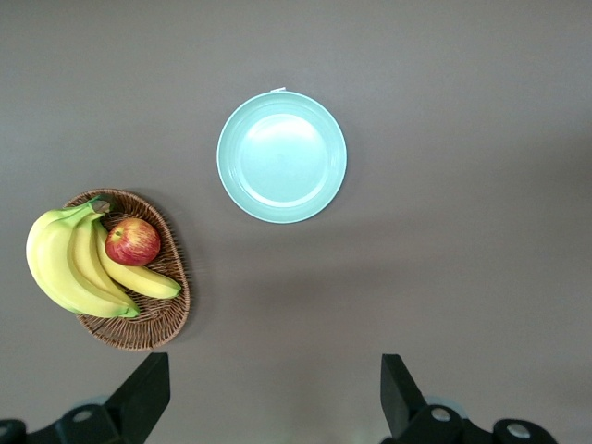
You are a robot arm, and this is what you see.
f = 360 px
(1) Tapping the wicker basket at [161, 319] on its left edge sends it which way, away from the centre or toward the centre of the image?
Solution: Toward the centre.
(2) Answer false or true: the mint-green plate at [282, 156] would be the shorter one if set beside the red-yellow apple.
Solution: False.
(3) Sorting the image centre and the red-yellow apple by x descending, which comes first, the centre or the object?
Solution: The centre.
